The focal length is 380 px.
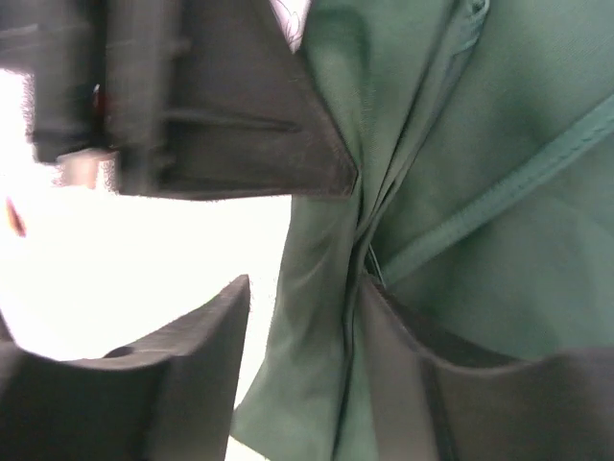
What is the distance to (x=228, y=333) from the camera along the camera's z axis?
0.108m

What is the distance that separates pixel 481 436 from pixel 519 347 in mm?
102

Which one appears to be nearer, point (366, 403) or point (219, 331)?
point (219, 331)

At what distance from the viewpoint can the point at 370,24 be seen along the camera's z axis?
0.132 meters

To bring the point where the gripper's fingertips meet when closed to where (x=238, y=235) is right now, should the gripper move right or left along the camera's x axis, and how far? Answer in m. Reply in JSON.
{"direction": "left", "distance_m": 0.035}

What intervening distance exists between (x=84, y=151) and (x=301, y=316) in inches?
4.43

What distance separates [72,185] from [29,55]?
0.082 ft

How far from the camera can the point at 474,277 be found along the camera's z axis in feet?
0.459

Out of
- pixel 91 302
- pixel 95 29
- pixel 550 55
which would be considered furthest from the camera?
pixel 91 302

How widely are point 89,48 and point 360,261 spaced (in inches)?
4.67

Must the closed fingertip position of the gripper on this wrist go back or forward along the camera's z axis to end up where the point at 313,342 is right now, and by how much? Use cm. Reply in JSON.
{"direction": "forward", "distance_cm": 2.3}

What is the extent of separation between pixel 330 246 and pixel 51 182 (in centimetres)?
23.6

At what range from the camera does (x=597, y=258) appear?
12.1cm

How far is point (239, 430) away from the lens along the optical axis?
185mm

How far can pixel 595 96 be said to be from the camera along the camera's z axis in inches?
4.52

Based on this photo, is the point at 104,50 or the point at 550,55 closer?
the point at 104,50

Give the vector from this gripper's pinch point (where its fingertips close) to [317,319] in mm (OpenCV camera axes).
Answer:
(6, 18, 18)

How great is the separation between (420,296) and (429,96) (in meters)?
0.076

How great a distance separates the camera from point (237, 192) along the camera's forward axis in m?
0.118

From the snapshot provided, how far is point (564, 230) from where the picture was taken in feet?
0.405

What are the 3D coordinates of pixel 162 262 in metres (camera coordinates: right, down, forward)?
(-0.088, 0.017, 0.230)

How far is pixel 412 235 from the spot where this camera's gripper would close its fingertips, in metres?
0.047

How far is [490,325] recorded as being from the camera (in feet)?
0.460

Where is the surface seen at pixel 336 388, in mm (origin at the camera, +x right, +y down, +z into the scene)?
(13, 71, 173)

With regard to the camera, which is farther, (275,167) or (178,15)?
(275,167)

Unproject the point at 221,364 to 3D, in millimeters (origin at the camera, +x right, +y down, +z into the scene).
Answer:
(-23, 34, 99)

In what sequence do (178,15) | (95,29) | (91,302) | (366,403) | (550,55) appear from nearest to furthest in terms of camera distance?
1. (95,29)
2. (178,15)
3. (550,55)
4. (366,403)
5. (91,302)
